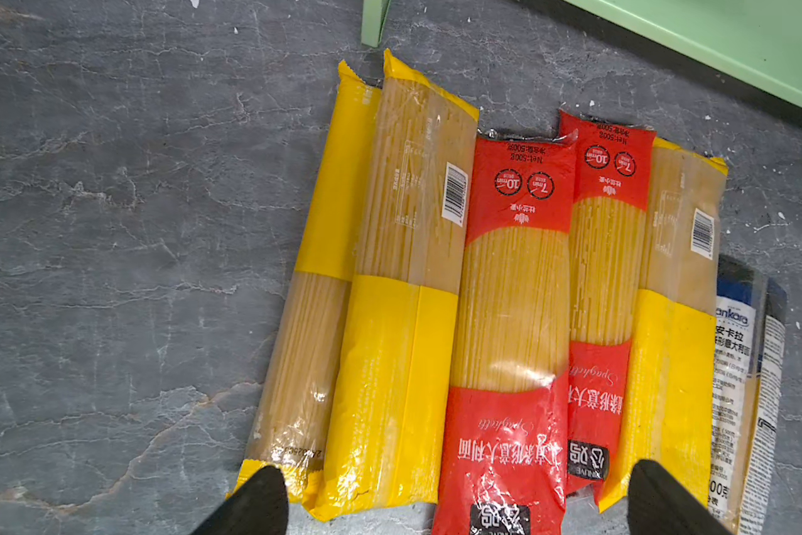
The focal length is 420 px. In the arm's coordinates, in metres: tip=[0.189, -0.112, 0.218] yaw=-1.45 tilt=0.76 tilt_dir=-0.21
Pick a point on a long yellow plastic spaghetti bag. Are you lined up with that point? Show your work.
Long yellow plastic spaghetti bag: pixel (391, 386)
Spot straight below the gripper: (379, 420)
Offset right in the image ≈ 0.006 m
Offset up in the image ≈ 0.017 m
Image right, in the arm's axes = (cos(yaw), sin(yaw)) = (cos(-1.45), sin(-1.45)) = (0.121, -0.993)
Image up, in the arm's axes = (-sin(yaw), cos(yaw)) = (0.993, 0.121)
Move = offset right × image right + offset up × image up = 0.006 × (0.121, -0.993) + 0.017 × (0.993, 0.121) = (0.018, -0.004) m
Target = tip + move = (0.189, -0.112) + (0.018, -0.004) = (0.207, -0.116) m
Length of the move = √(0.018² + (-0.004)²) = 0.018 m
Lined up (within 0.02 m)? 0.018 < 0.02, so yes
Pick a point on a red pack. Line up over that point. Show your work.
Red pack: pixel (500, 512)
Spot straight below the gripper: (379, 420)
Offset right in the image ≈ 0.078 m
Offset up in the image ≈ -0.055 m
Image right, in the arm's axes = (cos(yaw), sin(yaw)) = (cos(-1.45), sin(-1.45)) = (0.121, -0.993)
Image up, in the arm's axes = (-sin(yaw), cos(yaw)) = (0.993, 0.121)
Move = offset right × image right + offset up × image up = 0.078 × (0.121, -0.993) + (-0.055) × (0.993, 0.121) = (-0.045, -0.084) m
Target = tip + move = (0.189, -0.112) + (-0.045, -0.084) = (0.144, -0.196) m
Length of the move = √((-0.045)² + (-0.084)²) = 0.095 m
Lined up to begin with (within 0.02 m)? 0.095 ≥ 0.02, so no
